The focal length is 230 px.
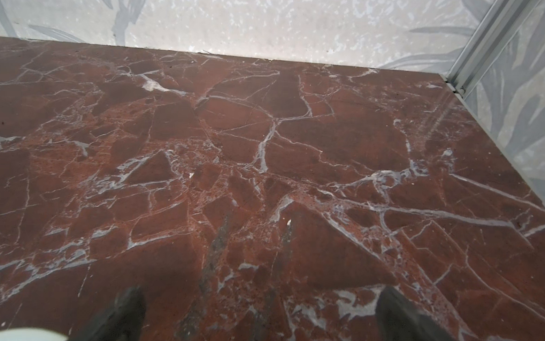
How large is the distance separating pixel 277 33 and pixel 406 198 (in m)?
0.314

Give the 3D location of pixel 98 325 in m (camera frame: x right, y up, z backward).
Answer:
(-0.052, -0.044, -0.069)

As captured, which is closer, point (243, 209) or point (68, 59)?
point (243, 209)

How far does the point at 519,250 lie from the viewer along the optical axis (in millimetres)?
211

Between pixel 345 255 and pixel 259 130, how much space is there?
0.498 feet

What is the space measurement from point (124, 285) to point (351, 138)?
25.3 centimetres

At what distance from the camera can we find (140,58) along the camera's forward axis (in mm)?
353

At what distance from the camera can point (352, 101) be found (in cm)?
32.6

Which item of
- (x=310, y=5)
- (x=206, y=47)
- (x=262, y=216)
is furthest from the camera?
(x=206, y=47)

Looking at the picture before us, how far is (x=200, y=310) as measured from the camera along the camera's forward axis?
15.8 centimetres

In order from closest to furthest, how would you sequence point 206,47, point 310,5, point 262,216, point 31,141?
point 262,216, point 31,141, point 310,5, point 206,47

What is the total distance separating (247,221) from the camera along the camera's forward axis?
20.2 cm

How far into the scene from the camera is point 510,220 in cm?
23.0

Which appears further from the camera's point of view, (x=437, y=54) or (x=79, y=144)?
(x=437, y=54)

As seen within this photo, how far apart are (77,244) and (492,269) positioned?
0.323m

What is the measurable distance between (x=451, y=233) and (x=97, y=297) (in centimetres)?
28.0

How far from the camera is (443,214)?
22.6 cm

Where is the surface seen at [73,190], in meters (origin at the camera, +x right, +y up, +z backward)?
(-0.180, -0.017, -0.201)

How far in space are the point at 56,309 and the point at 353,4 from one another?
474mm

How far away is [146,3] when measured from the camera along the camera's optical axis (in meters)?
0.364

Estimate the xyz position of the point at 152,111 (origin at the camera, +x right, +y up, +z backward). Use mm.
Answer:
(-147, 68, -277)

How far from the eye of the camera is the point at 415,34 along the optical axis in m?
0.393

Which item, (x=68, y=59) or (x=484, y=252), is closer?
(x=484, y=252)
